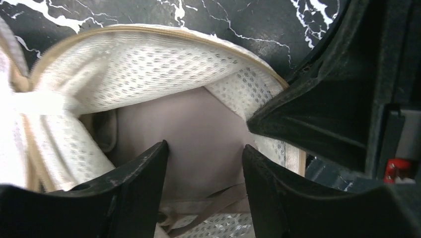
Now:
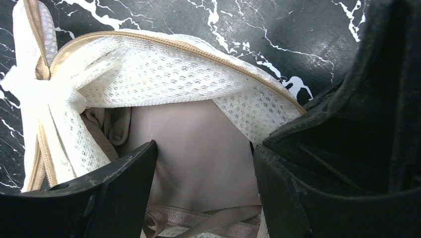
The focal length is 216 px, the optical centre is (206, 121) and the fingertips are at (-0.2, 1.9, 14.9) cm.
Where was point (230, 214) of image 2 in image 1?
[232, 193]
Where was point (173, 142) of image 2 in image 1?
[173, 136]
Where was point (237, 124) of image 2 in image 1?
[231, 106]
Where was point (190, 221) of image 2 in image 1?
[197, 208]
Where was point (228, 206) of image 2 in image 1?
[229, 185]
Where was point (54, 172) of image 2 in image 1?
[51, 181]
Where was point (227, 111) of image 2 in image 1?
[221, 95]
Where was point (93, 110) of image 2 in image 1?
[81, 118]
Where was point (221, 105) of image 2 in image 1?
[215, 89]
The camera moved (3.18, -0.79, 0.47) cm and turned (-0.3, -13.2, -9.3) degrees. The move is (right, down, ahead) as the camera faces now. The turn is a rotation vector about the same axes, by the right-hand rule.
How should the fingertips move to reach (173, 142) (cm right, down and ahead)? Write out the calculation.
In image 1: (173, 136)
Lens distortion: small
Corrected for the turn = (173, 136) rotated by (0.3, 13.2, 9.3) degrees = (221, 133)
Shift in x = 221 - 173 = 48 px
Pixels from centre = 221 - 206 = 15 px
Depth = (focal length · move right - pixels from centre · move ahead) / shift = (216 · 3.18 - 15 · 0.47) / 48 = (686.88 - 7.05) / 48 = 679.83 / 48 = 14.2 cm
Right of the camera = (x - centre x) · depth / focal length = (173 - 206) · 14.2 / 216 = -2.2 cm
Down from the camera = (y - centre y) · depth / focal length = (142 - 121) · 14.2 / 216 = 1.4 cm
From the fingertips = (right, down, depth) - fingertips = (-2.2, 1.4, 14.2) - (-0.2, 1.9, 14.9) = (-2.0, -0.5, -0.7) cm
Is that point where the fingertips would close? yes
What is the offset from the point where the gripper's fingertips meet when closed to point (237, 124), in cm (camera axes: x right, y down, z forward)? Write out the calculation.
In image 1: (231, 106)
Lens distortion: small
Corrected for the turn = (231, 106) rotated by (0.3, 13.2, 9.3) degrees = (286, 113)
Shift in x = 286 - 237 = 49 px
Pixels from centre = 286 - 206 = 80 px
Depth = (focal length · move right - pixels from centre · move ahead) / shift = (216 · 3.18 - 80 · 0.47) / 49 = (686.88 - 37.6) / 49 = 649.28 / 49 = 13.3 cm
Right of the camera = (x - centre x) · depth / focal length = (237 - 206) · 13.3 / 216 = 1.9 cm
Down from the camera = (y - centre y) · depth / focal length = (124 - 121) · 13.3 / 216 = 0.2 cm
From the fingertips = (right, down, depth) - fingertips = (1.9, 0.2, 13.3) - (-0.2, 1.9, 14.9) = (2.1, -1.7, -1.6) cm
Is that point where the fingertips would close? no
